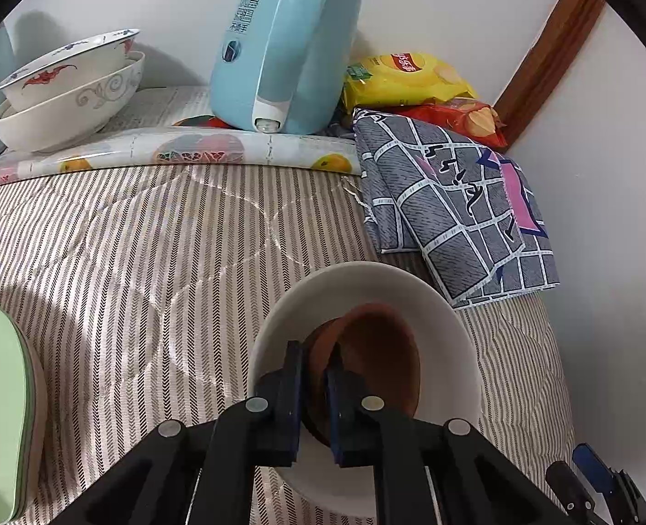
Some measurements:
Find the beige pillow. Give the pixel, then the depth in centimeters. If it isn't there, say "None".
None

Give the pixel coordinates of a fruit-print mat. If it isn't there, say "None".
(169,152)

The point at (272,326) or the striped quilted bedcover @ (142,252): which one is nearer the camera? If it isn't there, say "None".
The point at (272,326).

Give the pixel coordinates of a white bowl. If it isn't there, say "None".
(449,322)

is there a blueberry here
No.

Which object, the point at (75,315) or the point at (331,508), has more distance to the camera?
The point at (75,315).

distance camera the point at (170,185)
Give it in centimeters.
About 20.4 centimeters.

